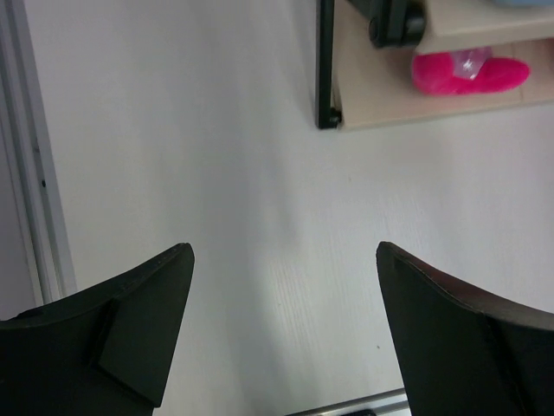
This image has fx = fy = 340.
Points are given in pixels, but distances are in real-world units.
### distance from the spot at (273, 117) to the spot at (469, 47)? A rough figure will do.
Straight line: 24 centimeters.

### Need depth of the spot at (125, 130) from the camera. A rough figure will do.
Close to 40 centimeters.

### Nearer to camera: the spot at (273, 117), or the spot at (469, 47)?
The spot at (469, 47) is closer to the camera.

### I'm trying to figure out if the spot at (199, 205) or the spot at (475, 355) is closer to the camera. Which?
The spot at (475, 355), I think.

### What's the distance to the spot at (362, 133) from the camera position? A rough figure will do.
Roughly 43 centimeters.

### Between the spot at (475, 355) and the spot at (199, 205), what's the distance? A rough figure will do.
About 37 centimeters apart.

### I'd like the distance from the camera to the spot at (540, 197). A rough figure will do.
Close to 44 centimeters.

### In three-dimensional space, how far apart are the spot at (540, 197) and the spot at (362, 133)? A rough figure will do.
Looks like 25 centimeters.

